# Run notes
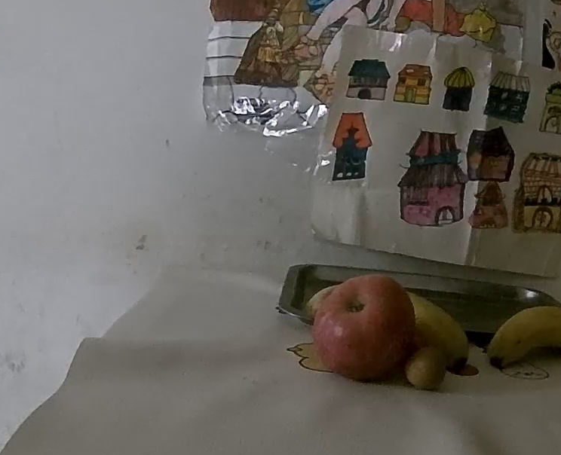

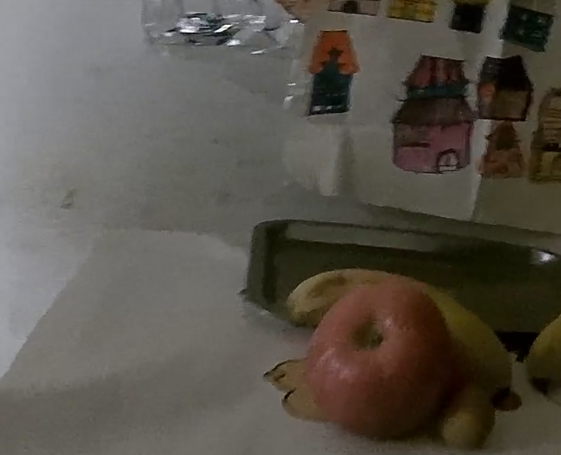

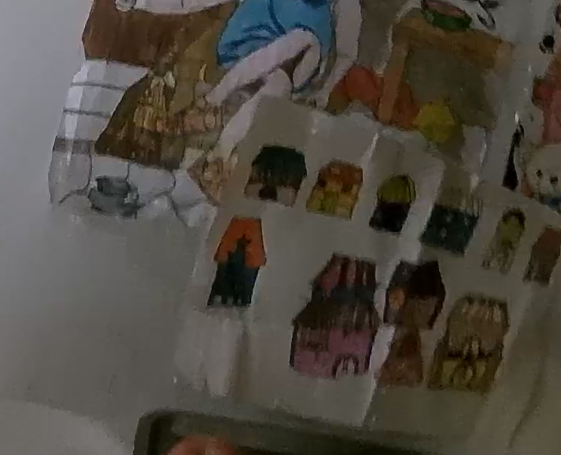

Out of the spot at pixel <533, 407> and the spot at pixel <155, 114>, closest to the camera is the spot at pixel <155, 114>.
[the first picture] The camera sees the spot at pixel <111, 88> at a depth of 66.0 centimetres.
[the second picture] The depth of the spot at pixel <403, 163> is 52.2 centimetres.
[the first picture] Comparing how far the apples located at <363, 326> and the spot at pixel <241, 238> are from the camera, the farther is the spot at pixel <241, 238>.
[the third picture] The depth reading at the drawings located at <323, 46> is 47.5 centimetres.
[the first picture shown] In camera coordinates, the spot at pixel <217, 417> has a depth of 29.9 centimetres.
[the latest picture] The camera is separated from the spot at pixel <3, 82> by 43.1 centimetres.
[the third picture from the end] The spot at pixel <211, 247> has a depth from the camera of 67.5 centimetres.
